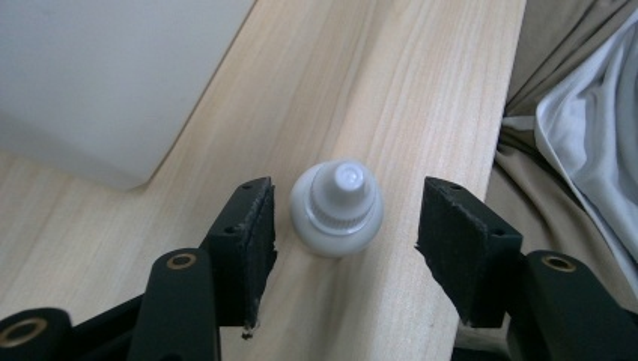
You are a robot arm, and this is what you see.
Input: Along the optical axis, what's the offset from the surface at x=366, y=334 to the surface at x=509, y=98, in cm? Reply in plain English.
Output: Behind the surface at x=366, y=334, at a greater camera distance, sits the surface at x=509, y=98, by 15.5 centimeters.
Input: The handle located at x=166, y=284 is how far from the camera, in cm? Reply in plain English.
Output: There isn't a handle in this view.
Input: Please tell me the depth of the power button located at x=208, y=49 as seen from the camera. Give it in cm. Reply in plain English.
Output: I don't see any power button in this image.
